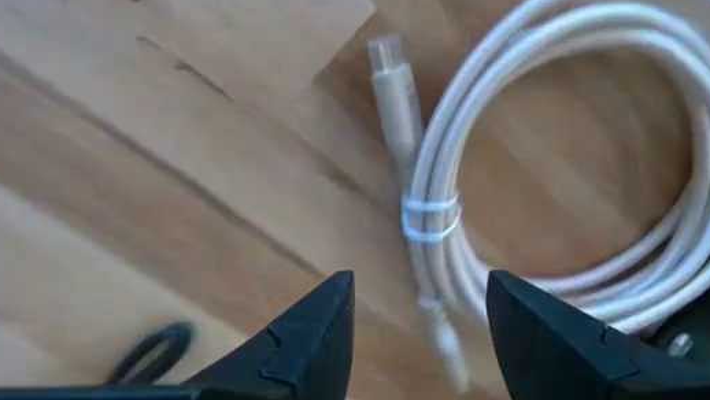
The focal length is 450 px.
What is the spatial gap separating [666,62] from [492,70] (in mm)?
67

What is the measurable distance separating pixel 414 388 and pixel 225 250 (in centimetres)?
11.3

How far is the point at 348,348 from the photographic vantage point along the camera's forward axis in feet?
0.305

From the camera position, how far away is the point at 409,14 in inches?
6.02

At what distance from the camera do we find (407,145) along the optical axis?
152 mm

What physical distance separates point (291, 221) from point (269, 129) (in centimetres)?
3.7

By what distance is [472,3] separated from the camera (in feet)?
0.502

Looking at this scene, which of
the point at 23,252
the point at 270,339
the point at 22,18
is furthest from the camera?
the point at 23,252

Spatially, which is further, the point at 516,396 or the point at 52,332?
the point at 52,332

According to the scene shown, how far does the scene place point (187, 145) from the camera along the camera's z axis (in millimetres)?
164

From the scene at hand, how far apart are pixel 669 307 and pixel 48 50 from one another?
0.804 feet

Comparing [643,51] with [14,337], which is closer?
[643,51]

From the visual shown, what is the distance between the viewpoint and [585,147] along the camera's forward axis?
17.5cm

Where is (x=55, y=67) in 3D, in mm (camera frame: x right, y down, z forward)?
(-97, -43, 152)

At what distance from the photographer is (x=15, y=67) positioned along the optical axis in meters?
0.151

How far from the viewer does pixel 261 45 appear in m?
0.153

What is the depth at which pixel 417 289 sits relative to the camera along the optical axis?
193 mm

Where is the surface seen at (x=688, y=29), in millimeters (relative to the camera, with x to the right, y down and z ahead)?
(113, -58, 143)

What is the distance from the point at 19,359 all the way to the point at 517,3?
0.241 meters

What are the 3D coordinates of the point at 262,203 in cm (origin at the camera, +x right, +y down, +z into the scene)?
(-3.5, 0.1, 17.4)

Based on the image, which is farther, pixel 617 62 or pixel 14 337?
pixel 14 337

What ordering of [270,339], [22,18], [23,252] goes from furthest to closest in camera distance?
[23,252], [22,18], [270,339]

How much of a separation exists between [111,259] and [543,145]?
17.5cm
